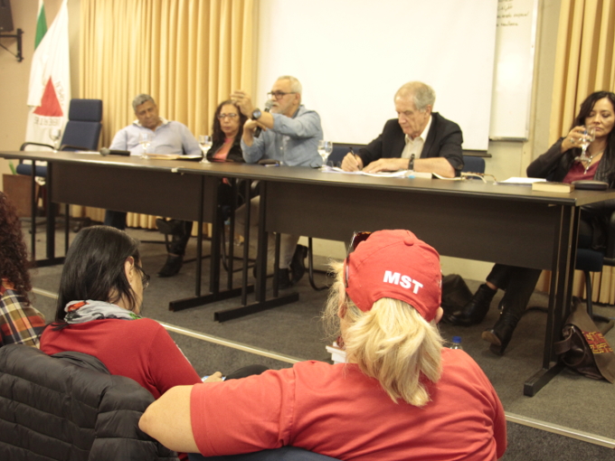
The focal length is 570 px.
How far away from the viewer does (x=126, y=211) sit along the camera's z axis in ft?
10.5

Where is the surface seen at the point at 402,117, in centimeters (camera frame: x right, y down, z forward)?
(50, -59, 297)

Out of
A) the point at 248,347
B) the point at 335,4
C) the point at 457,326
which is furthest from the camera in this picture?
the point at 335,4

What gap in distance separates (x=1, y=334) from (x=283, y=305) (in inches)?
73.0

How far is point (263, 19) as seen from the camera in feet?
14.9

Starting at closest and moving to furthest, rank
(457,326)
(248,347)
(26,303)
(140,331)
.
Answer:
(140,331), (26,303), (248,347), (457,326)

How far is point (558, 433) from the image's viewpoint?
1637 millimetres

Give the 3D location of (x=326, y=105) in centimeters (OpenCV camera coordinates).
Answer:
(14, -93, 423)

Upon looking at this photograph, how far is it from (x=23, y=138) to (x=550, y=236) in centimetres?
589

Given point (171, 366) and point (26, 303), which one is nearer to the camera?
point (171, 366)

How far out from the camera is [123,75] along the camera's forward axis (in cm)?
521

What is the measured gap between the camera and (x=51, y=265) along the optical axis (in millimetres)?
3643

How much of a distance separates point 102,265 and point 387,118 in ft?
10.4

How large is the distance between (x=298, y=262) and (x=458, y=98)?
1481 mm

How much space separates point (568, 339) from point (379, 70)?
2449mm

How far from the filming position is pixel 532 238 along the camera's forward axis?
2.07 meters

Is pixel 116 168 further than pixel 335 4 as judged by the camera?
No

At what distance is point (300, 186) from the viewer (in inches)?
105

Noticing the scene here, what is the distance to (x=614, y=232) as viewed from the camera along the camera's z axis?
2.52 m

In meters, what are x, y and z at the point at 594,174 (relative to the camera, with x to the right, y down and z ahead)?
(1.41, -0.28, 2.83)

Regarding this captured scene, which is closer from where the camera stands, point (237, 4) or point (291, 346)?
point (291, 346)

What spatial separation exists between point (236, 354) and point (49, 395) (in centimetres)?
153

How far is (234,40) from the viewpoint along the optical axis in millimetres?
4521
